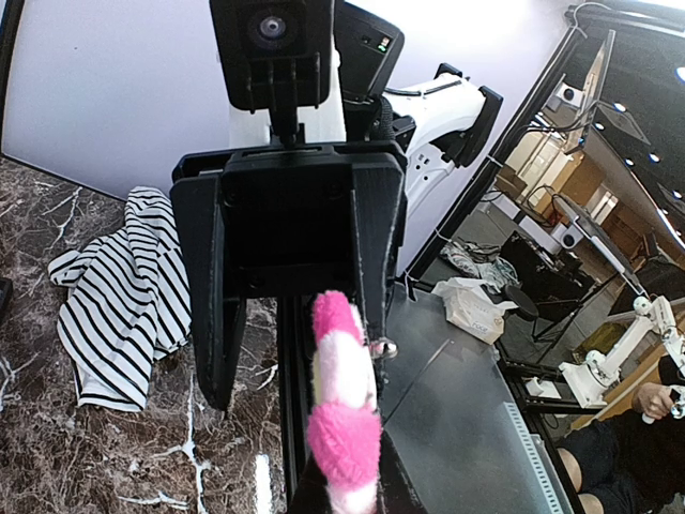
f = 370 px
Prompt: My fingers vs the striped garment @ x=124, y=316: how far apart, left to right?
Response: Should be 10.5 in left.

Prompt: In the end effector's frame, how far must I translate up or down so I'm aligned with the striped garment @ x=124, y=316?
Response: You'd move 5.6 in down.

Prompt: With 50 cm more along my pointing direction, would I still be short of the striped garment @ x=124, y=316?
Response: nope

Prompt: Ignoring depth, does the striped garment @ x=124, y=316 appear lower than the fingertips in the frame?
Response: Nope.

